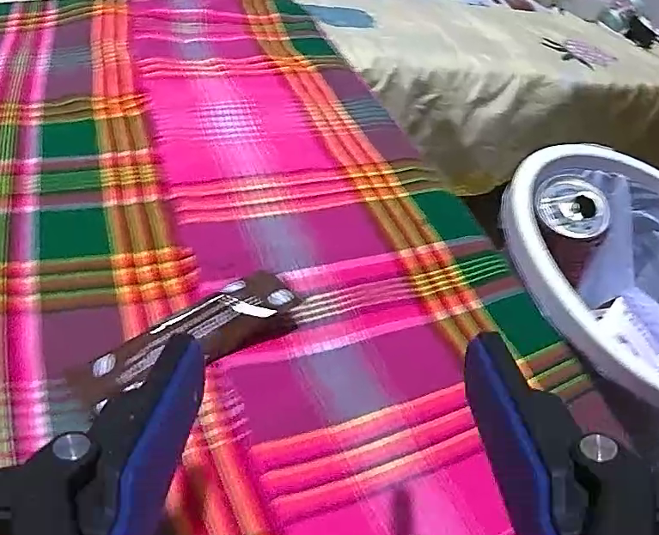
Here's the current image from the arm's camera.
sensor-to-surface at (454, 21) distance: 76 centimetres.
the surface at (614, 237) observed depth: 41 centimetres.
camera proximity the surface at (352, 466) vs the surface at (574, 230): The surface at (352, 466).
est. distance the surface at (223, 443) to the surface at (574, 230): 22 centimetres.
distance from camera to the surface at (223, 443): 17 centimetres.
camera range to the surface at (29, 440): 15 centimetres.
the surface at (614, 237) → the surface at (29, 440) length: 43 centimetres.
